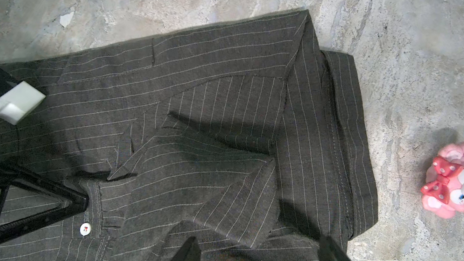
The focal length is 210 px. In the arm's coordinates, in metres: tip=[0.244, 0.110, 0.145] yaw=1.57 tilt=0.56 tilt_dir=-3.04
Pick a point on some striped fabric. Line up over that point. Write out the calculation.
Striped fabric: pixel (204, 128)
Where the gripper would land: (262, 195)
Error right in the image ≈ -0.063 m
Error up in the image ≈ 0.062 m
Image right, in the arm's axes = (cos(yaw), sin(yaw)) = (cos(1.57), sin(1.57)) = (0.001, 1.000)
Image up, in the arm's axes = (-sin(yaw), cos(yaw)) = (-1.000, 0.001)
Move = error right × image right + error up × image up = -0.063 × (0.001, 1.000) + 0.062 × (-1.000, 0.001) = (-0.062, -0.063) m
New position = tip + move = (0.244, 0.110) + (-0.062, -0.063) = (0.182, 0.047) m
Length of the move = √((-0.062)² + (-0.063)²) = 0.088 m
Lined up before the move (within 0.02 m)? 0.088 ≥ 0.02, so no
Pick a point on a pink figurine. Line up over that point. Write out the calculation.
Pink figurine: pixel (463, 187)
Where the gripper would land: (262, 195)
Error right in the image ≈ 0.174 m
Error up in the image ≈ 0.007 m
Image right, in the arm's axes = (cos(yaw), sin(yaw)) = (cos(1.57), sin(1.57)) = (0.001, 1.000)
Image up, in the arm's axes = (-sin(yaw), cos(yaw)) = (-1.000, 0.001)
Move = error right × image right + error up × image up = 0.174 × (0.001, 1.000) + 0.007 × (-1.000, 0.001) = (-0.007, 0.174) m
New position = tip + move = (0.244, 0.110) + (-0.007, 0.174) = (0.237, 0.284) m
Length of the move = √((-0.007)² + 0.174²) = 0.174 m
Lined up before the move (within 0.02 m)? 0.174 ≥ 0.02, so no
